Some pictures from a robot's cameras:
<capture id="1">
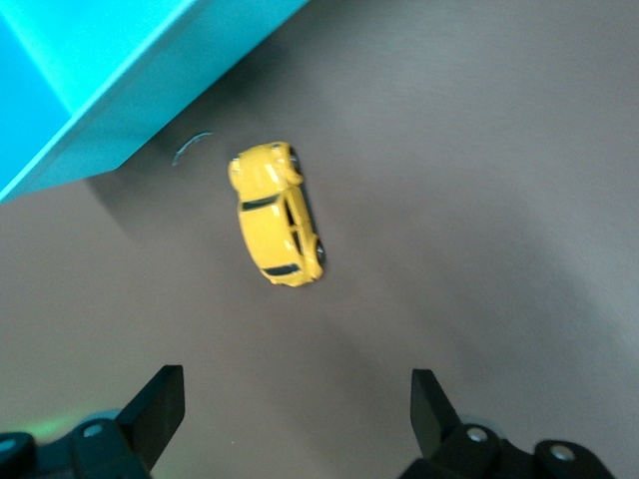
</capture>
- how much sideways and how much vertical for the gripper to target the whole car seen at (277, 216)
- Approximately 0.8 inches left and 2.8 inches up.
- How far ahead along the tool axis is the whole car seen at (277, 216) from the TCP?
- 4.0 inches forward.
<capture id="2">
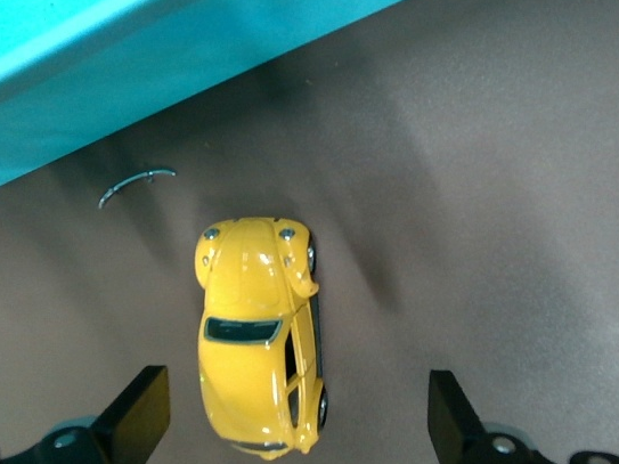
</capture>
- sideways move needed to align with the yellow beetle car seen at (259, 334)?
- Best guess: 0.6 inches left.
